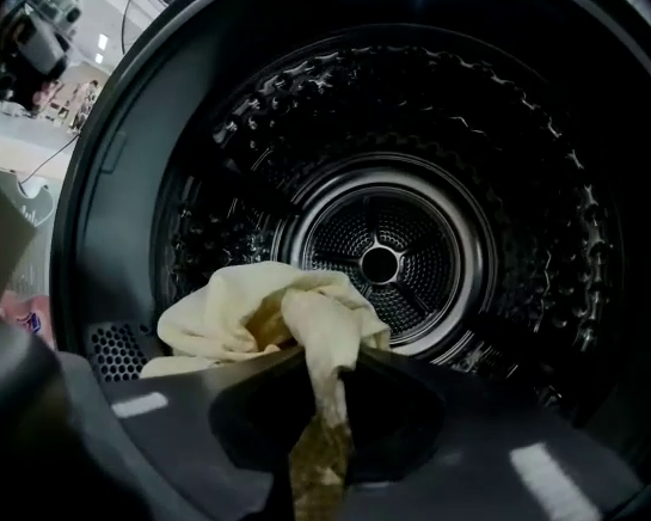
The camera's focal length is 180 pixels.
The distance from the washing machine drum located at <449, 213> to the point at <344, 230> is 279 mm.
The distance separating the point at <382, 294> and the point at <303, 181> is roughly 360 mm.
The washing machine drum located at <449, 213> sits 397 mm from the camera.
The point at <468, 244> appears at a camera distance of 383 mm.
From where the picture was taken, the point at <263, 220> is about 431 mm away.
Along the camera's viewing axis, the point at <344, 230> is 477 mm out.
